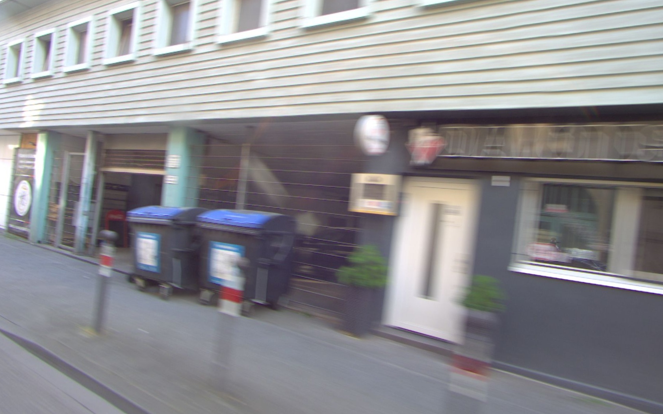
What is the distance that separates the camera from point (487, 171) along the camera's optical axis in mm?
4662

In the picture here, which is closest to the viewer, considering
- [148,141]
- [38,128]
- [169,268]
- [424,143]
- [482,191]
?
[482,191]

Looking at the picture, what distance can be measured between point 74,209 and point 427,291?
31.0 feet

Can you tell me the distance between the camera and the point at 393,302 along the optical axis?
5400 millimetres

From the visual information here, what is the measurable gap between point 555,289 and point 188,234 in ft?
17.3

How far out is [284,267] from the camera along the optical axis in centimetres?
574

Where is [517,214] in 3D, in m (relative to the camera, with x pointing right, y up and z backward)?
(2.18, -0.08, -4.45)

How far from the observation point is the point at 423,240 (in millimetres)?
5328

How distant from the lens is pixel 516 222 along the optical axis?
14.6ft

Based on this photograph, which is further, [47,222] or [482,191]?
[47,222]

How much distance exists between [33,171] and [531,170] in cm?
1313

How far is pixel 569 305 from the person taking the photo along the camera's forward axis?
4064 millimetres

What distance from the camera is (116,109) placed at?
29.1ft

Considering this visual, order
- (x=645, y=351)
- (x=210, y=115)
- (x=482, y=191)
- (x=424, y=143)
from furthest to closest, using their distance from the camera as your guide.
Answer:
(x=210, y=115)
(x=424, y=143)
(x=482, y=191)
(x=645, y=351)

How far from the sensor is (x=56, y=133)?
35.3 feet

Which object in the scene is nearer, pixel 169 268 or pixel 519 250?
pixel 519 250

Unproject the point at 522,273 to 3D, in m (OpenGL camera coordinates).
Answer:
(2.27, -0.76, -4.47)

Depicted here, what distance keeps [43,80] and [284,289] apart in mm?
9536

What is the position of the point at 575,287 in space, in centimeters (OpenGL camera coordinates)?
(266, -84, -407)

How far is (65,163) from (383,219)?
9.81m

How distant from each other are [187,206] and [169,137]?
139 cm

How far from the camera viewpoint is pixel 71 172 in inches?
453

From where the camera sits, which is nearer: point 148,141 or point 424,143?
point 424,143
